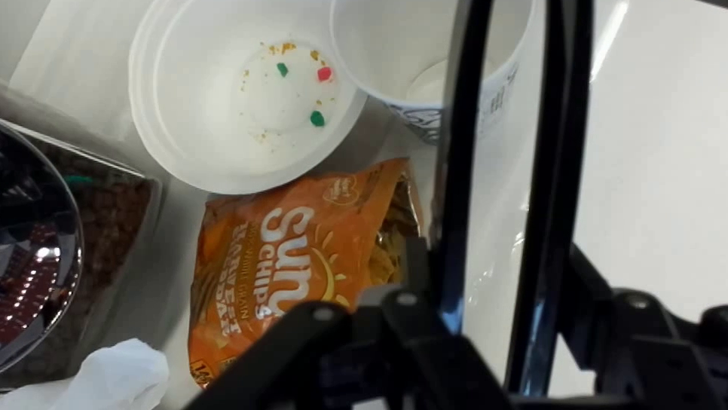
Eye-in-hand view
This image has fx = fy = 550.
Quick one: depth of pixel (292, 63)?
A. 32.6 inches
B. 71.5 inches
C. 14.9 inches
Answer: C
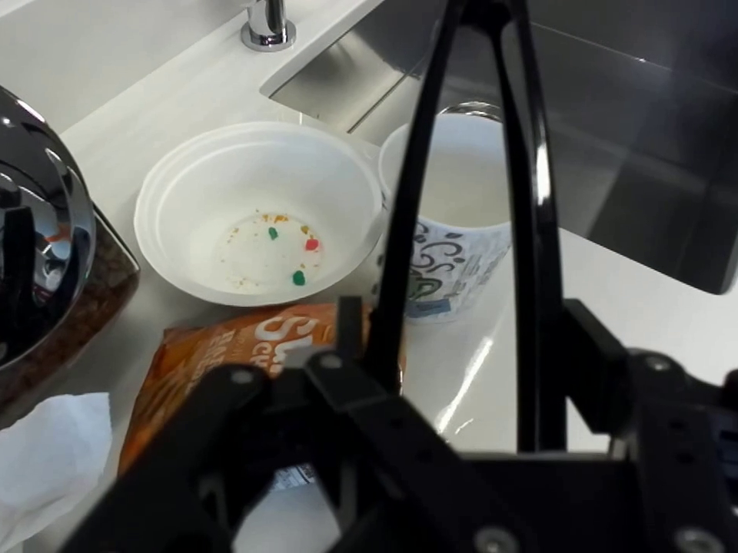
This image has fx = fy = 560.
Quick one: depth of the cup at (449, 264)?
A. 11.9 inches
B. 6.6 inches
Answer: A
